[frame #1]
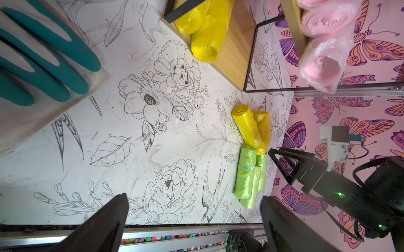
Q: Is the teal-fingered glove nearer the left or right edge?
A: Left.
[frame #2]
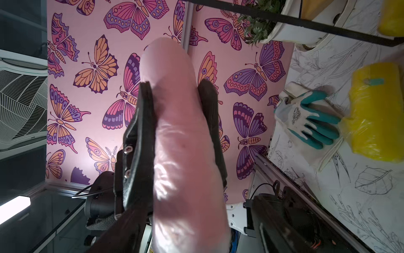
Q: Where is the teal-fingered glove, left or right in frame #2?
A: Right.
